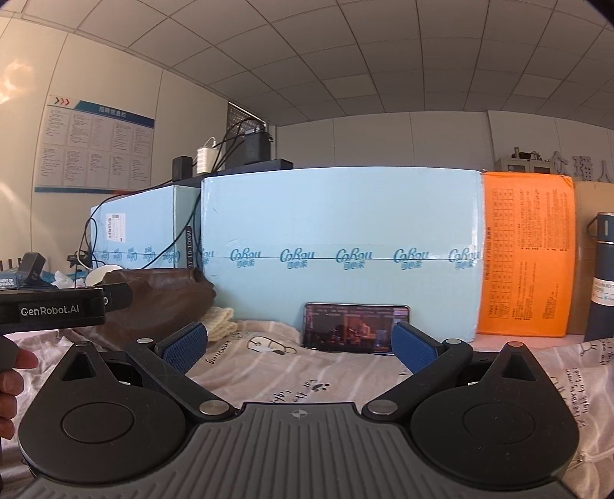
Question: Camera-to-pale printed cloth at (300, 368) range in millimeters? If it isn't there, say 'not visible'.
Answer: Looking through the camera, the pale printed cloth at (300, 368) is about 292 mm away.

